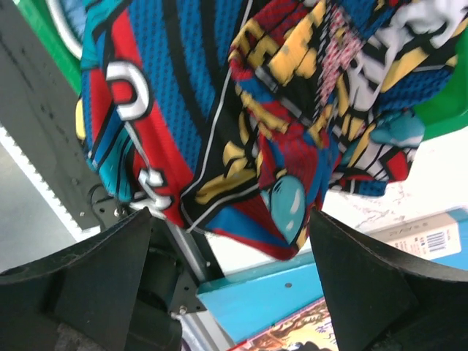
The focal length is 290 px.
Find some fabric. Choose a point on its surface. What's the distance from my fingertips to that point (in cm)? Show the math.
Where the fingertips would meet: pixel (228, 216), depth ≈ 14.9 cm
Fabric: pixel (231, 140), depth ≈ 16.4 cm
Forward = object depth - fingertip depth = 16.4 - 14.9 = 1.5 cm
Right of the fingertips ≈ 0.1 cm
Down from the fingertips ≈ -4.1 cm
Distance = sqrt(forward^2 + right^2 + down^2) = sqrt(1.5^2 + 0.1^2 + (-4.1)^2) = 4.4 cm
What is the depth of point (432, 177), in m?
0.274
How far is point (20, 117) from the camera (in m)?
0.268
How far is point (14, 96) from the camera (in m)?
0.258
